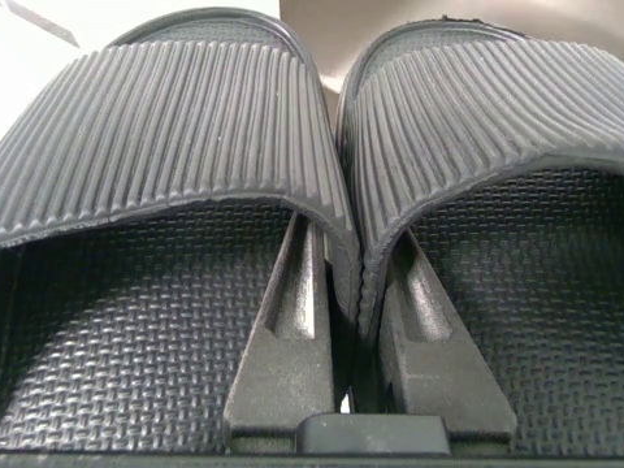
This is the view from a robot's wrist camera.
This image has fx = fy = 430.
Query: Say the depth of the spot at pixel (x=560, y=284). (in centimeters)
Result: 13.4 centimeters
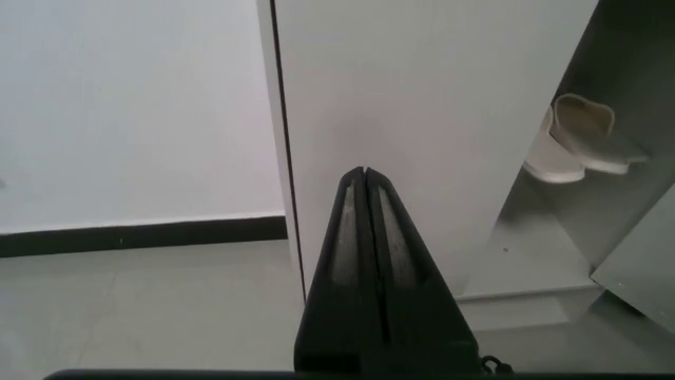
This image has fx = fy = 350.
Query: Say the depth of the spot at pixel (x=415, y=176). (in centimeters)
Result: 35.1 centimeters
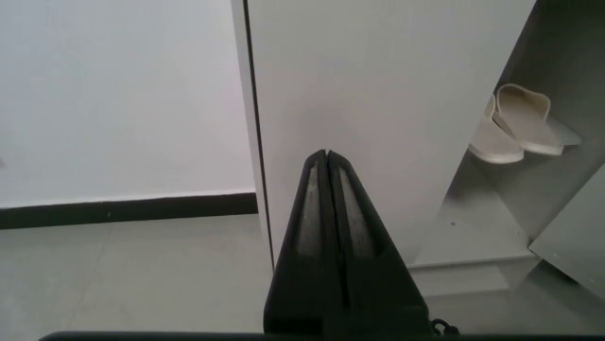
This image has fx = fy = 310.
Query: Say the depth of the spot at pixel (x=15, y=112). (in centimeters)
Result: 56.8 centimeters
